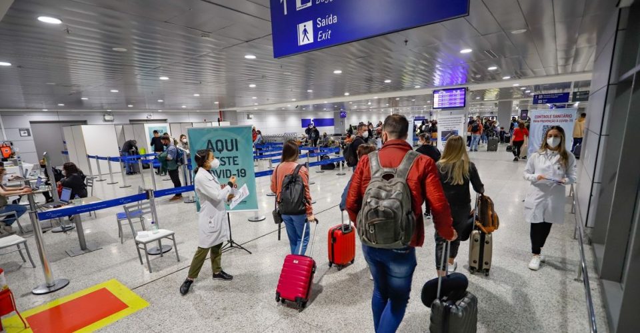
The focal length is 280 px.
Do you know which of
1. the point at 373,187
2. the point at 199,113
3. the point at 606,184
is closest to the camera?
the point at 373,187

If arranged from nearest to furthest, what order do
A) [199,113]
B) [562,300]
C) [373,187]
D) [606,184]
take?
[373,187] → [562,300] → [606,184] → [199,113]

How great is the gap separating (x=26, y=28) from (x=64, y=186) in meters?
3.18

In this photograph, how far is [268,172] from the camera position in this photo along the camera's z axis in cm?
616

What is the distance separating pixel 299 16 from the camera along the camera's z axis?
2766 mm

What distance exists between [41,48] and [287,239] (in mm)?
5392

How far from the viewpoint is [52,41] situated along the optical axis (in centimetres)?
451

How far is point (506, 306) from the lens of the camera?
281cm

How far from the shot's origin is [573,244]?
4125 mm

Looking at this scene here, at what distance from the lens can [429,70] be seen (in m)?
8.83

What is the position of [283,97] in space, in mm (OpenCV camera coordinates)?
(-2080, -3951, 15867)

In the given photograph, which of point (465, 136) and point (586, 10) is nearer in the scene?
point (586, 10)

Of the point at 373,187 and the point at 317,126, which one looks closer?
the point at 373,187

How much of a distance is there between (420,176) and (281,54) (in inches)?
81.5

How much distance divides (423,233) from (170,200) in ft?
25.4

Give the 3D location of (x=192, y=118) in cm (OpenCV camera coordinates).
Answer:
(-1075, -407, 2333)

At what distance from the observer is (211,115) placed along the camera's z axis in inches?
971

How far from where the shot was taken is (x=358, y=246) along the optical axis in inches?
171

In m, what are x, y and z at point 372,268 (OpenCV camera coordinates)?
(0.38, 0.74, 2.01)

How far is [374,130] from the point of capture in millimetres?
23016

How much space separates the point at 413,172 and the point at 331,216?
4.21 meters

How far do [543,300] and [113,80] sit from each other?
10.5 meters

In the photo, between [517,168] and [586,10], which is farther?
[517,168]
